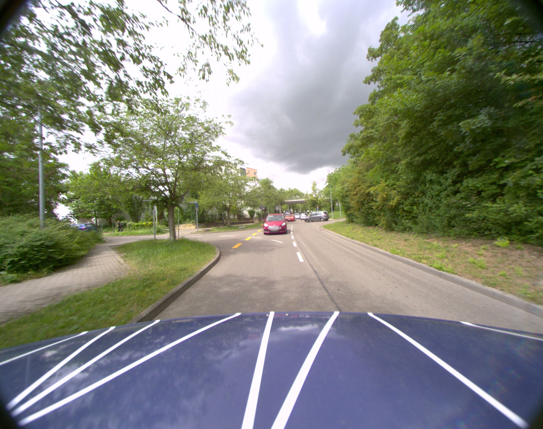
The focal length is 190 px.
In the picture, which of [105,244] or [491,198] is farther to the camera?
[105,244]

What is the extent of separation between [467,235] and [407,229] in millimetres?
2688

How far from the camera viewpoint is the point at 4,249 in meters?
5.23

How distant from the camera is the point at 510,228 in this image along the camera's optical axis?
196 inches

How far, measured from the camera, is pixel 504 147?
5.07 meters

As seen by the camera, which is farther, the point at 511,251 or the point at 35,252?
the point at 35,252

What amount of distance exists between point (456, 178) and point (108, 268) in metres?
12.2

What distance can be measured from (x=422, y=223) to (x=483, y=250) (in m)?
2.61

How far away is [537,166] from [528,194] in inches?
33.6

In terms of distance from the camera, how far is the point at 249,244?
37.0 feet

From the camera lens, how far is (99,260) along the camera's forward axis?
7973mm

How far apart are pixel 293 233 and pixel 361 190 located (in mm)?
6485

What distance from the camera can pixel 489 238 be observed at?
5.52 meters

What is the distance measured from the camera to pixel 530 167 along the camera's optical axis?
436cm

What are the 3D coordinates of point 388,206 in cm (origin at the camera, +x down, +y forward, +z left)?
(-47, 906, -551)

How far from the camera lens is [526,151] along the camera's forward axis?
4.18 m

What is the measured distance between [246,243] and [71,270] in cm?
734

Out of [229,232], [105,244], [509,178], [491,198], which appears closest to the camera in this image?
[509,178]

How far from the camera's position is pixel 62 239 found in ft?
20.6

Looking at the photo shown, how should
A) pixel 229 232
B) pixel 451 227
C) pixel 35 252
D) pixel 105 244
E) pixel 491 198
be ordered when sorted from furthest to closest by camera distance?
pixel 229 232
pixel 105 244
pixel 451 227
pixel 35 252
pixel 491 198

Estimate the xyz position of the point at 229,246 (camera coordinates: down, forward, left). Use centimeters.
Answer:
(168, 1073, 241)

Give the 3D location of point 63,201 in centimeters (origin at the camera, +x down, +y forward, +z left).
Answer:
(-77, 954, 1043)
